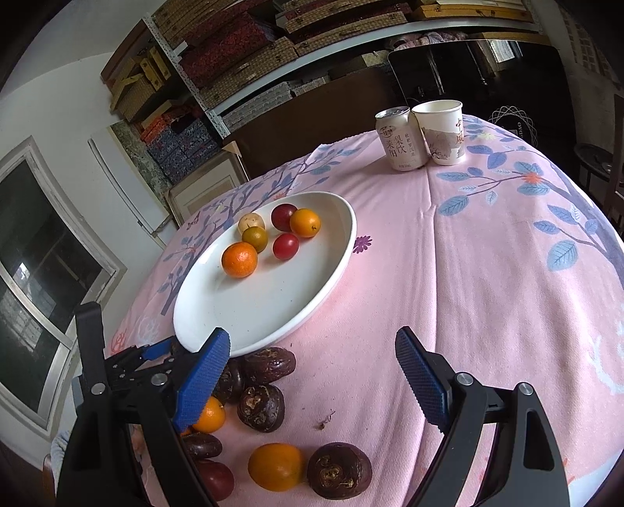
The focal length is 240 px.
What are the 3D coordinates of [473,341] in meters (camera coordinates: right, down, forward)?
(0.110, 0.052, 0.133)

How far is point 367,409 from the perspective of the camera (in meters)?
0.141

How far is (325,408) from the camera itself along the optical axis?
6.11 inches

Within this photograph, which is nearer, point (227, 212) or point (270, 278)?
point (270, 278)

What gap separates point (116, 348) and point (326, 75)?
1.426 meters

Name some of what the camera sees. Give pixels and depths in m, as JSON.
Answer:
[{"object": "bench", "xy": [487, 273], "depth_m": 0.157}]

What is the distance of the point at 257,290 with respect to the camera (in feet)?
0.906

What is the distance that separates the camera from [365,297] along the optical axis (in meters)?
0.210

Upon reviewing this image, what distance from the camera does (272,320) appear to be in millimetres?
230

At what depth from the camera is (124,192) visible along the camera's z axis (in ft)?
3.617

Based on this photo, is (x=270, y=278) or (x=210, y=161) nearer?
(x=270, y=278)

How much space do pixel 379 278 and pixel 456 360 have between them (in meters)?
0.105

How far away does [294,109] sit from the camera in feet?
3.153

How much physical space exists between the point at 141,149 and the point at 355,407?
72.66 inches

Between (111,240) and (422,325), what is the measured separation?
5.076ft

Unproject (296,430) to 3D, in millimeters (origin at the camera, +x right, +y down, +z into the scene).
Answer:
(-13, 124, 150)

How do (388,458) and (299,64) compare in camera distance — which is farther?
(299,64)

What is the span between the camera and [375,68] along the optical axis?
2.476 feet
